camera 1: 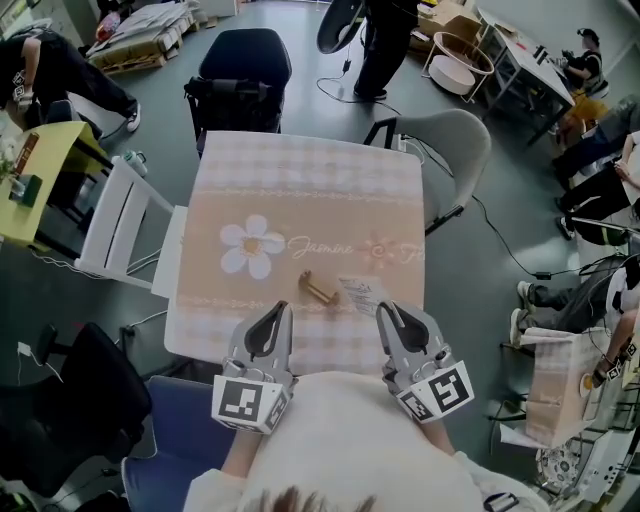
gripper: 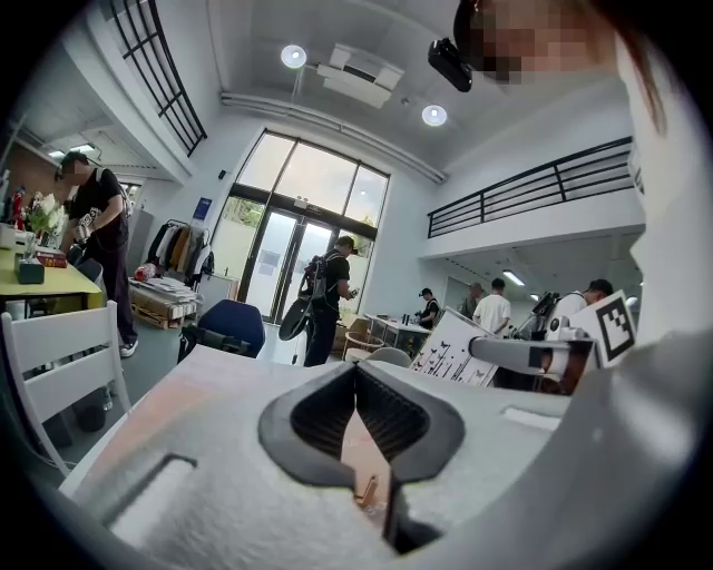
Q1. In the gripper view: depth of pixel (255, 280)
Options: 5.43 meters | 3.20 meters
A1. 3.20 meters

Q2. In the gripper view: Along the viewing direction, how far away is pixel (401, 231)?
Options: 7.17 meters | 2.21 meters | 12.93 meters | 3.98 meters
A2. 3.98 meters

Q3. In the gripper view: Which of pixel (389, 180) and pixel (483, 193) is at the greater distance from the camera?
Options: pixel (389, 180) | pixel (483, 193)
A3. pixel (389, 180)

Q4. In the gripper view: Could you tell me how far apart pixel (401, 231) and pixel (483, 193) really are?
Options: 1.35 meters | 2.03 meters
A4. 2.03 meters

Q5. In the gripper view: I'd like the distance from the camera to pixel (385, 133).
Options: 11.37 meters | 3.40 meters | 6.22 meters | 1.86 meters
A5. 3.40 meters

